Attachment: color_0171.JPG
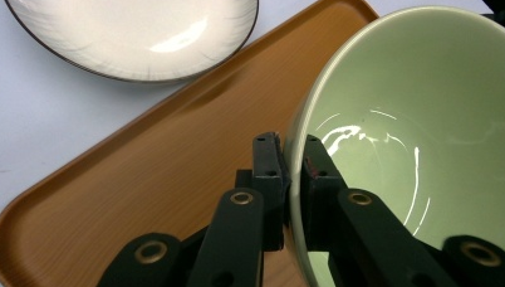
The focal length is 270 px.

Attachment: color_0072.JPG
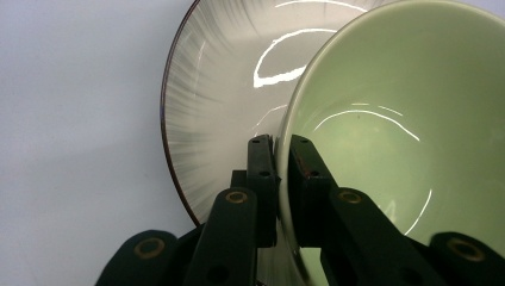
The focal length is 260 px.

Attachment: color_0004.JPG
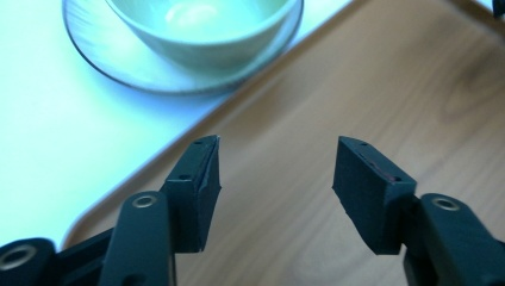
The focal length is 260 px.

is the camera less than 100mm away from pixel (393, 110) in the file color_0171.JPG no
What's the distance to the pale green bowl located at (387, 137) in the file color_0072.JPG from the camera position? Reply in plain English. Around 163mm.
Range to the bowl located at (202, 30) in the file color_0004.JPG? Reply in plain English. About 219mm.
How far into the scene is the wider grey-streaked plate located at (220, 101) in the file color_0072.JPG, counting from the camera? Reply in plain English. About 135mm.
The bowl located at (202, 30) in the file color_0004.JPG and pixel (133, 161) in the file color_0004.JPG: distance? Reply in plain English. Best guess: 122mm.
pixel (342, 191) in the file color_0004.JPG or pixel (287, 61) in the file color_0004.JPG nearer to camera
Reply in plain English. Pretty sure it's pixel (342, 191) in the file color_0004.JPG.
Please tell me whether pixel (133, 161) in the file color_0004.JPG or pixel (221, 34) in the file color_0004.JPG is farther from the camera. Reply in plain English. Pixel (221, 34) in the file color_0004.JPG, it's more distant.
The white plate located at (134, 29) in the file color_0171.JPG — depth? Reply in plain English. Maybe 222mm.
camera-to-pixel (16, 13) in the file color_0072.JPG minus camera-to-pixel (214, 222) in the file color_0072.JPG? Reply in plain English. Pixel (16, 13) in the file color_0072.JPG is farther by 63mm.
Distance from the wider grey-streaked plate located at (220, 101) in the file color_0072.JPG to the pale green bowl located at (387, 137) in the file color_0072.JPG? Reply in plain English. About 107mm apart.
